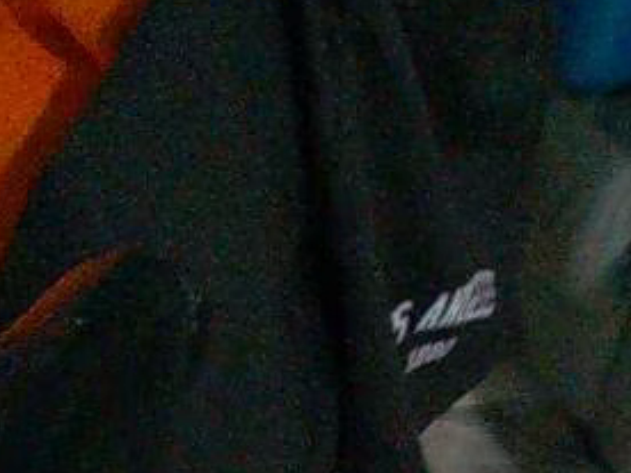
> What's the extra depth of the point at (346, 380) beyond the point at (26, 350)?
approx. 9.7 in
> How far is it from the point at (26, 350) over to the point at (520, 428)?
approx. 39.4 in
> Would you say the point at (188, 316) is behind the point at (94, 437), depth-wise, from the camera's view? Write 1 for yes and 0 for no.
1
> Camera-to-point at (520, 428) range?
approx. 40.3 in
> What's the z-distance of the point at (337, 371) from the camera?
approx. 13.0 in
> Report the depth value at the point at (67, 437).
approx. 2.9 in
